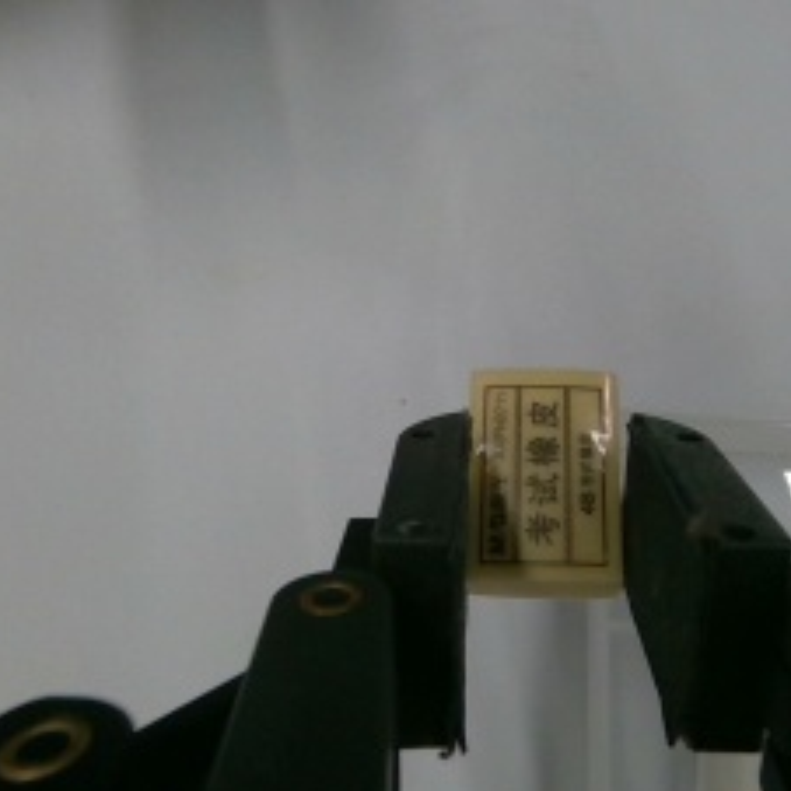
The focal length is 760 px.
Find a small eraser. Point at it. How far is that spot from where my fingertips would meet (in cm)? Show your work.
Where the fingertips would meet: at (531, 464), depth: about 11.2 cm
Small eraser: at (547, 446), depth: about 9.4 cm
Forward = object depth - fingertip depth = 9.4 - 11.2 = -1.8 cm
Right of the fingertips: about 0.1 cm
Down from the fingertips: about -0.3 cm
Distance = sqrt(forward^2 + right^2 + down^2) = sqrt((-1.8)^2 + 0.1^2 + (-0.3)^2) = 1.8 cm
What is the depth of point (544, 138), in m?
0.203
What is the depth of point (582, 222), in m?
0.195
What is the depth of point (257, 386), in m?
0.179
